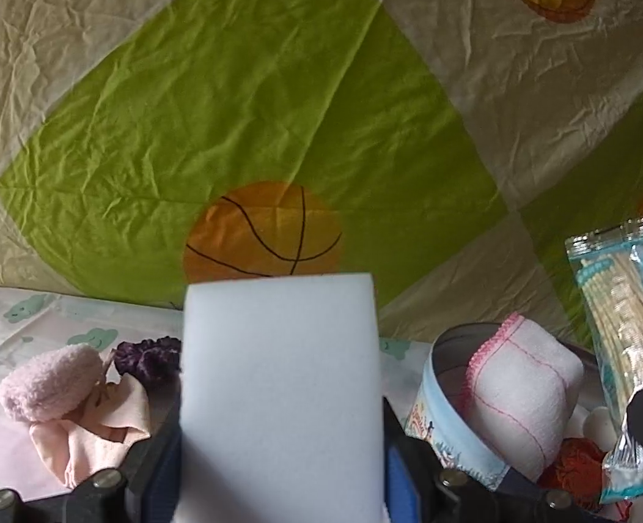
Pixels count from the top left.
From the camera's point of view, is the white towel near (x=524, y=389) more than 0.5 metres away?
Nope
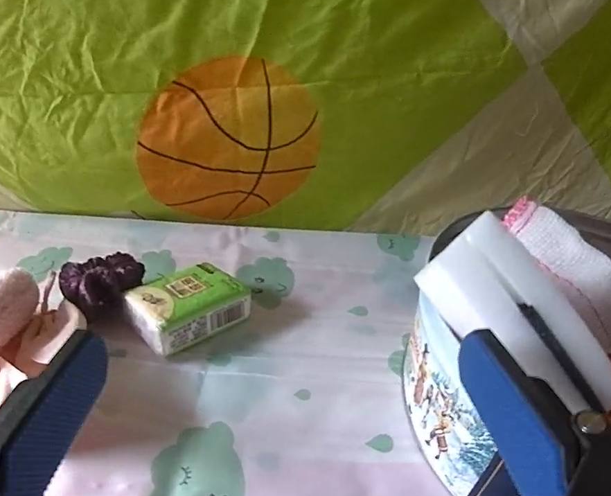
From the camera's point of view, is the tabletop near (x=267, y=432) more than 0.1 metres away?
Yep
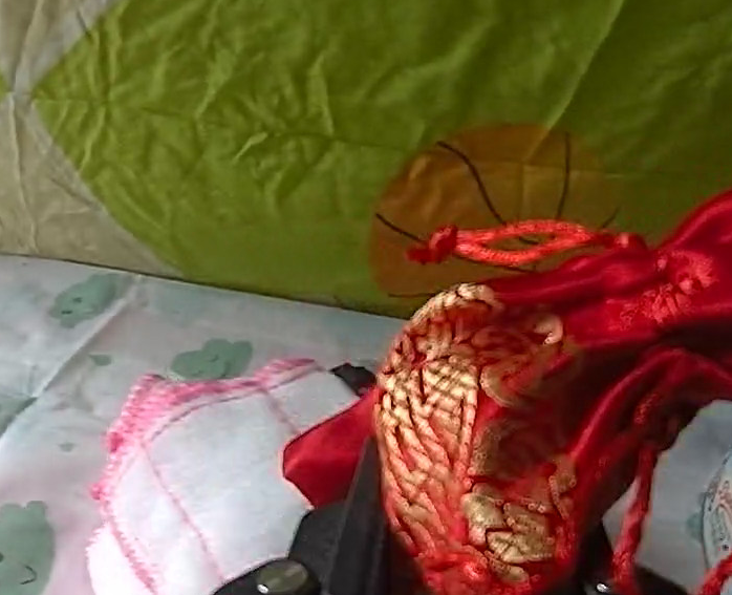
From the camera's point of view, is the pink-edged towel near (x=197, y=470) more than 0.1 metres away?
Yep
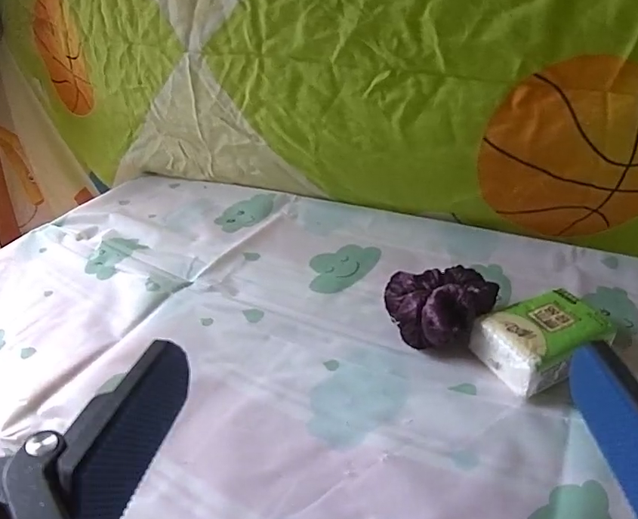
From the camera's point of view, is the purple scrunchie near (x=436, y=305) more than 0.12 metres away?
Yep
